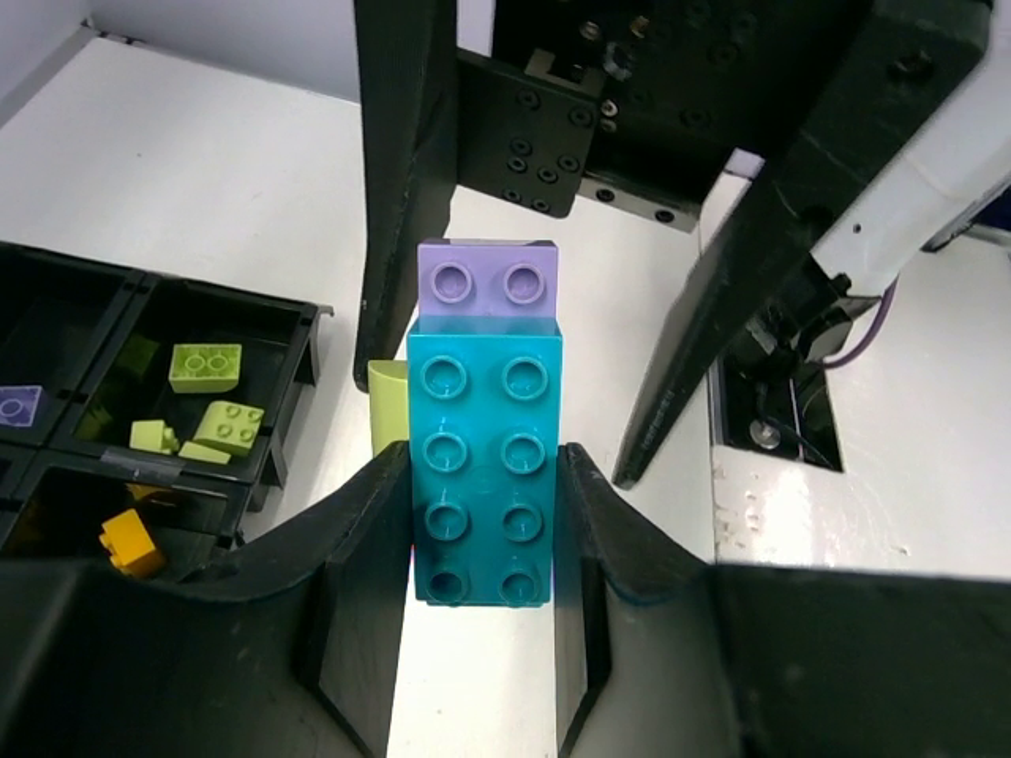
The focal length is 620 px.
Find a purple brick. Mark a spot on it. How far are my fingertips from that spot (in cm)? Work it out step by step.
Where the fingertips would meet: pixel (476, 458), depth ≈ 14.9 cm
Purple brick: pixel (468, 277), depth ≈ 13.4 cm
Ahead = object depth - fingertip depth = 13.4 - 14.9 = -1.5 cm
Right of the fingertips ≈ -0.1 cm
Down from the fingertips ≈ -4.1 cm
Straight-line distance = √(ahead² + right² + down²) = √((-1.5)² + (-0.1)² + (-4.1)²) = 4.4 cm
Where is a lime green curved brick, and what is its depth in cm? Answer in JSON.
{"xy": [201, 367], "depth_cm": 45.6}
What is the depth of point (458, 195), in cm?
64.4
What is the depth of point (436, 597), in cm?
13.7
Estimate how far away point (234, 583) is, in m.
0.07
